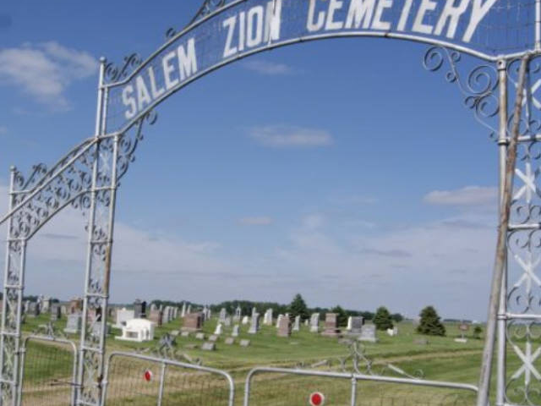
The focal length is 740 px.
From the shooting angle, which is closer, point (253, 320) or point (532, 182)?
point (532, 182)

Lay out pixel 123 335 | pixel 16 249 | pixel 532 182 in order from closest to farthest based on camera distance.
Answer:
pixel 532 182, pixel 16 249, pixel 123 335

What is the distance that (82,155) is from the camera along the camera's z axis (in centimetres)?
879

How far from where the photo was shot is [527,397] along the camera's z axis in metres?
5.18

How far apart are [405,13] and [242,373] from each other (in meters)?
13.1

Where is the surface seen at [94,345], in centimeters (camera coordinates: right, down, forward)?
(-195, 158, 808)

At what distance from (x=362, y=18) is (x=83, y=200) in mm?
4111

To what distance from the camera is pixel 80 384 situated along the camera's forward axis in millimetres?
8093

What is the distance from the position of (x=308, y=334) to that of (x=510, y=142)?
3174 centimetres

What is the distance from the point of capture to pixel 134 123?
27.1 ft

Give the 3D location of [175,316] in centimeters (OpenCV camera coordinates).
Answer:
(-525, 627, 4048)

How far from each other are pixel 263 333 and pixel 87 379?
2647cm

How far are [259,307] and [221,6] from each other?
46.9 m

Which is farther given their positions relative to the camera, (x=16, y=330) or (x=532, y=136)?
(x=16, y=330)

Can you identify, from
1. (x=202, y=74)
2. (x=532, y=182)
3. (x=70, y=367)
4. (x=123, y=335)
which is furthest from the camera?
(x=123, y=335)

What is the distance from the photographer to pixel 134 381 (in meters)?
16.7

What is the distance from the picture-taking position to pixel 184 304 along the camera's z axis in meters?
44.2

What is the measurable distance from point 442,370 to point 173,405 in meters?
10.2

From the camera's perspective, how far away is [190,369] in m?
7.32

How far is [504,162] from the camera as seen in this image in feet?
17.8

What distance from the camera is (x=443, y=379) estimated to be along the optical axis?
18.7 metres

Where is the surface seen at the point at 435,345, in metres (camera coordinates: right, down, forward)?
(6.86, 5.94, 31.24)
